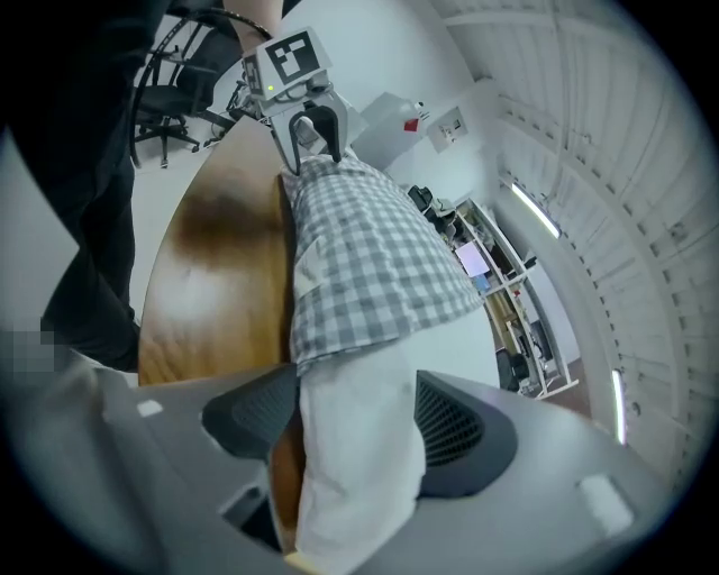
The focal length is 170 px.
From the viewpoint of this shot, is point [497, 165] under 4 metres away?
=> yes
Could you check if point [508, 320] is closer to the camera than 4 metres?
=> yes
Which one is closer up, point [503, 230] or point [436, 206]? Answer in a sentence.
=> Out of point [503, 230] and point [436, 206], closest to the camera is point [436, 206].
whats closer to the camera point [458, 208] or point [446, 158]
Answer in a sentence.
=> Of point [458, 208] and point [446, 158], the shallower in depth is point [446, 158].
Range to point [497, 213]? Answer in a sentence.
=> From where the picture was taken, point [497, 213] is about 2.93 metres away.
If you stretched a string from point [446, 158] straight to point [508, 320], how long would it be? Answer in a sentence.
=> The straight-line distance between point [446, 158] and point [508, 320] is 2.45 metres.
